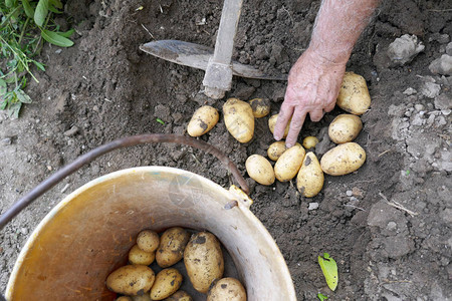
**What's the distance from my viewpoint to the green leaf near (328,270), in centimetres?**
99.1cm or so.

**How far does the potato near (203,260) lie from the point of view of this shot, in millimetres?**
The depth is 949mm.

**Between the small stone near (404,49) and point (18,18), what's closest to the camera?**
That's the small stone near (404,49).

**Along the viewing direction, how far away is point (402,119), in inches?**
38.1in.

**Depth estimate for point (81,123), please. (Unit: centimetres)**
110.8cm or so.

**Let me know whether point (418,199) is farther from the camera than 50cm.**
Yes.

